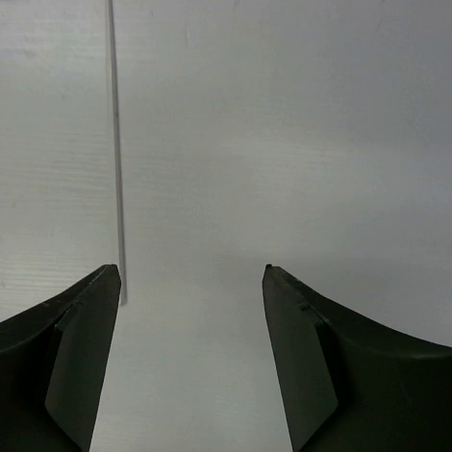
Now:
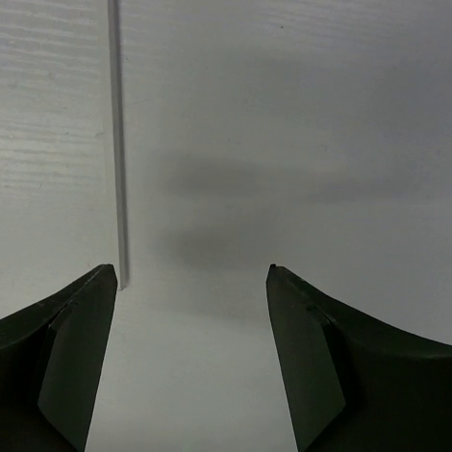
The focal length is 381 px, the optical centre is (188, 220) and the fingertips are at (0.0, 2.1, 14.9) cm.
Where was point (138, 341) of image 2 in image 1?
[135, 355]
